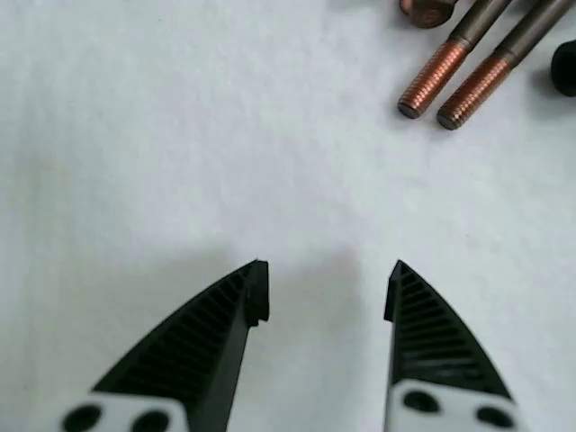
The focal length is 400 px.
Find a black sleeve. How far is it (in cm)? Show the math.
Location: (565, 67)
Opposite edges: (562, 43), (562, 94)
Apparent size = 94 − 43 = 51 px
Real size ≈ 1.6 cm
Distance from the camera = focal length × real size / apparent size = 400 × 1.6 / 51 = 12.5 cm
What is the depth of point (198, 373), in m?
0.09
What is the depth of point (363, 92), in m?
0.15
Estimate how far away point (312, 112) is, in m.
0.15
